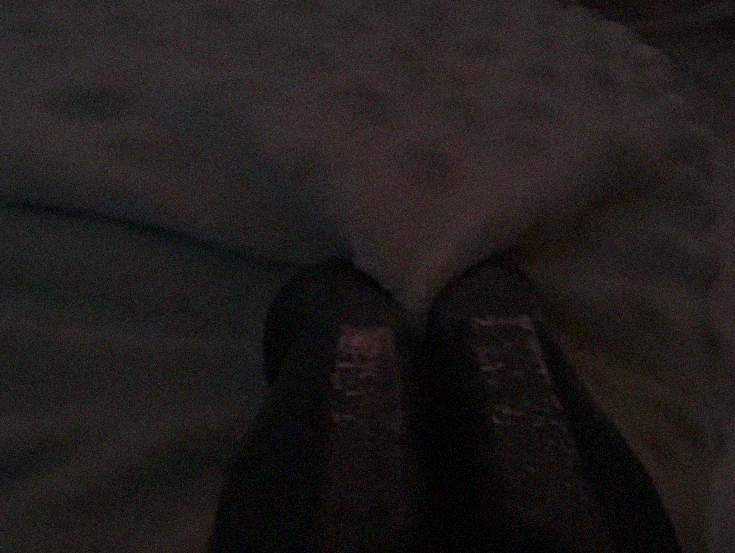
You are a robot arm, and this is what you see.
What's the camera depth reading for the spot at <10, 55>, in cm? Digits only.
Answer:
14.0
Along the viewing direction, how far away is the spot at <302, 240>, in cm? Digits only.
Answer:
10.3
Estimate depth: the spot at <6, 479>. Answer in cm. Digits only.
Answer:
8.6
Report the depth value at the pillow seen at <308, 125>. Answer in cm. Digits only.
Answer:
11.0
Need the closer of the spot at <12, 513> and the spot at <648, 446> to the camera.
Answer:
spot at <12, 513>
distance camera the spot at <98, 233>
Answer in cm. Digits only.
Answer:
11.0
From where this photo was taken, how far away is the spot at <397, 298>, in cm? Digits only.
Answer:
8.4
